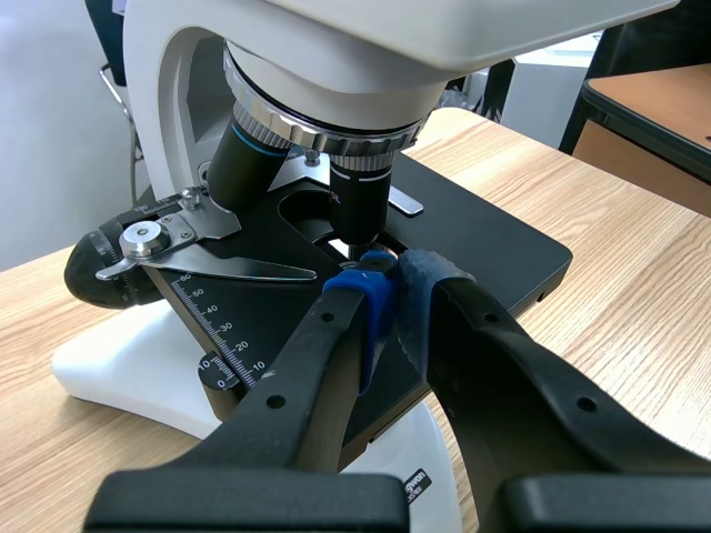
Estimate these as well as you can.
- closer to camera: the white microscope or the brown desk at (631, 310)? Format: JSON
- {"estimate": "white microscope"}
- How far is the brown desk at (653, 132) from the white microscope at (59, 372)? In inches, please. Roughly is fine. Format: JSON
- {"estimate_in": 37}
